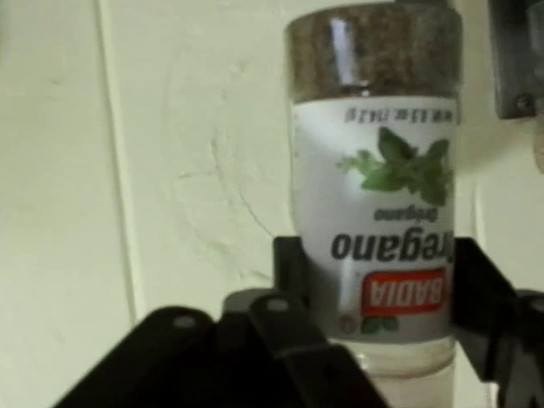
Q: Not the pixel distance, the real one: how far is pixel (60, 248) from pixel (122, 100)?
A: 7.5 centimeters
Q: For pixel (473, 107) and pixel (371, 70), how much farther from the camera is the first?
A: 16.2 centimeters
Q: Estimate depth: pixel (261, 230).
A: 29.5 centimeters
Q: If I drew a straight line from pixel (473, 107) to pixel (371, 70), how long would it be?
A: 18.0 centimeters
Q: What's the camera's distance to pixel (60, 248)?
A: 28.6 centimeters
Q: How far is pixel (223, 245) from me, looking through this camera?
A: 29.3 centimeters
